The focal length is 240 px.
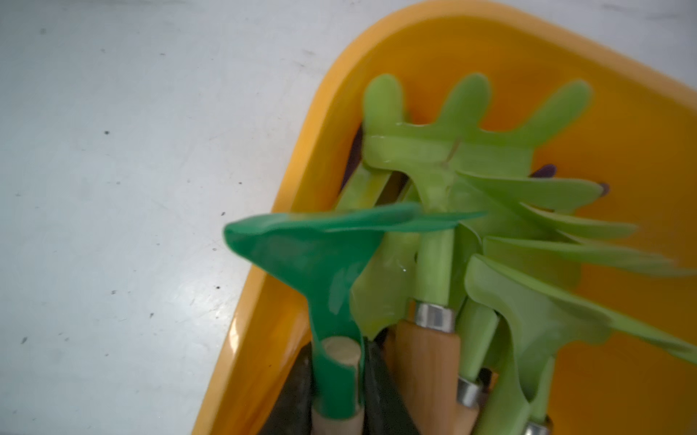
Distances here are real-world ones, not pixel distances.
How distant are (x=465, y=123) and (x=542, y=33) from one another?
31 millimetres

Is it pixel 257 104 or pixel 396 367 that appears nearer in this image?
pixel 396 367

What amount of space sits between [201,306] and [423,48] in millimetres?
156

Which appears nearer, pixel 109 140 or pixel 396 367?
pixel 396 367

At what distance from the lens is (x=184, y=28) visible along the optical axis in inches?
5.36

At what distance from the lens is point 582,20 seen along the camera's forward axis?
147mm

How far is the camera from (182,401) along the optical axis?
0.14 meters

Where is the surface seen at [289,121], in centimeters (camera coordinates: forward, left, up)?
(13.9, 2.9, 5.1)

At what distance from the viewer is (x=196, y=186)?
13.7 cm

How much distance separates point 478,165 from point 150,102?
0.561 ft

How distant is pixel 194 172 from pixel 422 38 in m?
0.13

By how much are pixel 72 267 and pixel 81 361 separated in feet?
0.16

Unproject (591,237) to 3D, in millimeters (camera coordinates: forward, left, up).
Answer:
(97, -100, -7)

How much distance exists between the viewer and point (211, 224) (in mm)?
137

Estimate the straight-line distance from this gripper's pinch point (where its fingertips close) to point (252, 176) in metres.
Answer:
0.10

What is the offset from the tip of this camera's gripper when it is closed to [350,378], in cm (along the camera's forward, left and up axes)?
(-2.6, -0.2, 0.8)

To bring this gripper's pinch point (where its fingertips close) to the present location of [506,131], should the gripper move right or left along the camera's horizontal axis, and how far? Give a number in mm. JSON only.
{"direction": "right", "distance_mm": 68}

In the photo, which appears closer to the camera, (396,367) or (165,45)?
(396,367)

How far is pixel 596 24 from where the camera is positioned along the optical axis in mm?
148

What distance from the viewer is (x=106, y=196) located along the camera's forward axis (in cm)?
13.4

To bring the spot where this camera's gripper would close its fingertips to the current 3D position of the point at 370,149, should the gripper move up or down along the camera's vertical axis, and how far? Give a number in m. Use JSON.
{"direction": "up", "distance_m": 0.077}

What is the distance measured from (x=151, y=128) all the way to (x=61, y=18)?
7.2 cm

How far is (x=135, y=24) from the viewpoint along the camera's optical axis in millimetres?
135

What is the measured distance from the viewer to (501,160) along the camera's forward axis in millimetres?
103

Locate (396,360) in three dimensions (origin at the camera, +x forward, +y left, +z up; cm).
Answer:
(8.1, -1.8, -4.4)
